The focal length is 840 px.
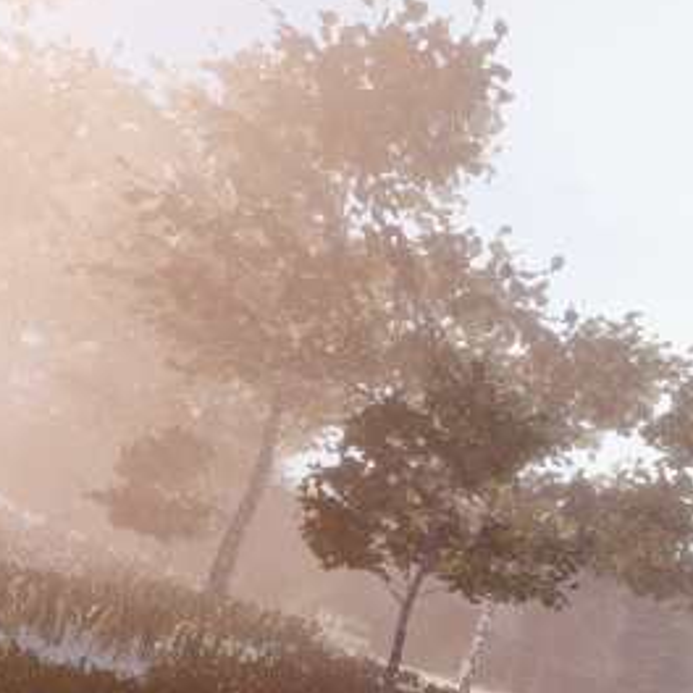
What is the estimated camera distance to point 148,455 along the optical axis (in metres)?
40.4

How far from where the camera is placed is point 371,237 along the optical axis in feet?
100

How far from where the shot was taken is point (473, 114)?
1491 inches

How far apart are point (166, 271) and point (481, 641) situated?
2581cm

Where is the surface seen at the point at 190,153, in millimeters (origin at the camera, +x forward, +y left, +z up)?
(54572, 9672, 12245)

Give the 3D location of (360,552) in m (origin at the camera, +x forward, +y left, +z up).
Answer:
(20.85, -0.44, -5.14)

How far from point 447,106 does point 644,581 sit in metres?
23.2

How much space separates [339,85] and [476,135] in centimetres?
761

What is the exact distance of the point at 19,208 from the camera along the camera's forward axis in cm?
4339

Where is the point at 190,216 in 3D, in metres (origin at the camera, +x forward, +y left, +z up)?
(30.99, 5.50, 4.68)

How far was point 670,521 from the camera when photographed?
1214 inches

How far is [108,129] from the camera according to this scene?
5847cm

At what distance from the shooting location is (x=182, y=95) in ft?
177

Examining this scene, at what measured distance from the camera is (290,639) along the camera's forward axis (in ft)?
114

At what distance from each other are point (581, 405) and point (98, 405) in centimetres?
3230

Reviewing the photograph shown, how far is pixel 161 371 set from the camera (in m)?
58.9

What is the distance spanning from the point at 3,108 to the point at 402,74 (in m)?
20.2

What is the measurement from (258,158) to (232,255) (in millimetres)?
6703
